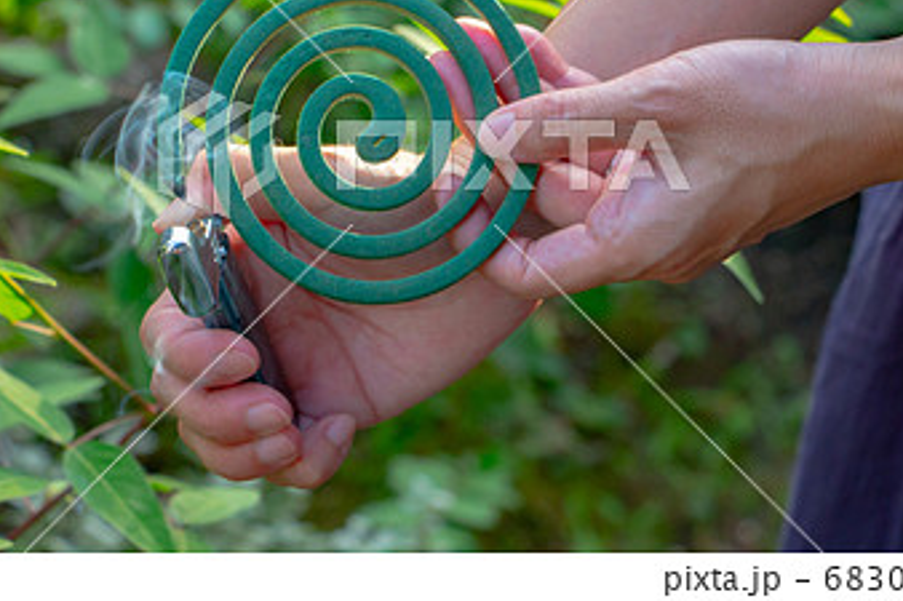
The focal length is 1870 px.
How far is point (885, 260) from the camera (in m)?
0.746
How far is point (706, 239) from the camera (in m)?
0.602
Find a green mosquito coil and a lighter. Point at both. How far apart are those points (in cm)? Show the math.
Green mosquito coil: at (343, 92), depth ≈ 59.8 cm
Lighter: at (215, 289), depth ≈ 58.2 cm
Offset in the image plane ≈ 7.4 cm
Depth offset = 59.8 − 58.2 = 1.6 cm
Straight-line distance = √(offset in the image plane² + depth offset²) = √(7.4² + 1.6²) = 7.6 cm
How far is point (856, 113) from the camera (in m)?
0.587
